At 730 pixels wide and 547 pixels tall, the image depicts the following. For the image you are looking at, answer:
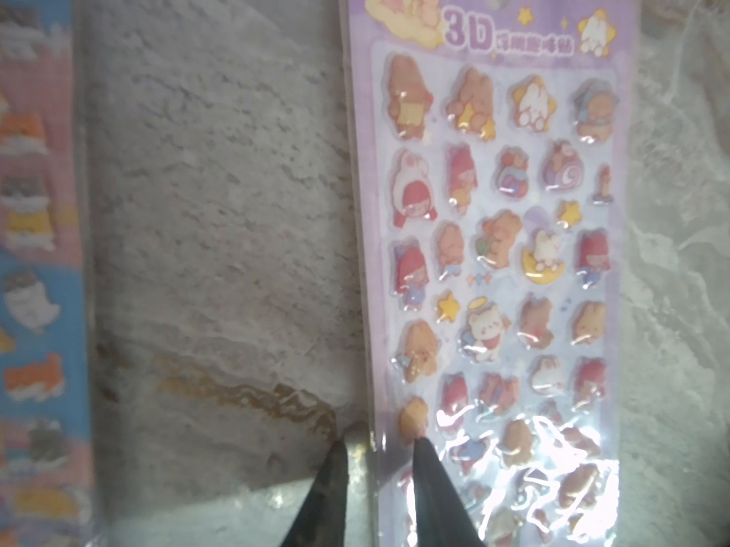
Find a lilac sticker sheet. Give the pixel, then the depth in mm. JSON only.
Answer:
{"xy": [495, 237], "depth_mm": 98}

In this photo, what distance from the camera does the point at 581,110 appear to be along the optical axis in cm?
9.9

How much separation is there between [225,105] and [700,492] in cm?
25.2

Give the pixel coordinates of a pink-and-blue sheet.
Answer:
[7,260]

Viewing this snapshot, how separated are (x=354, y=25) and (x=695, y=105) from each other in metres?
0.129

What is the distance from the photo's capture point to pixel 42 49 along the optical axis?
6.9cm

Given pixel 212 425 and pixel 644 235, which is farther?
pixel 644 235

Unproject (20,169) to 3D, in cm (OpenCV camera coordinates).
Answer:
(-7.2, -2.0, 6.9)

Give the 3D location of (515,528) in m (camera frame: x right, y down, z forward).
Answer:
(0.059, 0.094, 0.115)

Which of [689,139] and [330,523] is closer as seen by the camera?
[330,523]

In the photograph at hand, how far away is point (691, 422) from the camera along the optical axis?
0.132 m

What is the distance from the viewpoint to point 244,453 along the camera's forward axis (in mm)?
88

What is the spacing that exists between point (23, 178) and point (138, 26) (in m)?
0.039

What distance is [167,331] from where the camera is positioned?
81mm

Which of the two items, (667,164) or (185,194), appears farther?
(667,164)

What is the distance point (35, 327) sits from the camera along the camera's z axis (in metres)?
0.071

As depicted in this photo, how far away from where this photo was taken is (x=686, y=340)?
4.89 inches

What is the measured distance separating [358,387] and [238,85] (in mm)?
83

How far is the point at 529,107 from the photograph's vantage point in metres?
0.095
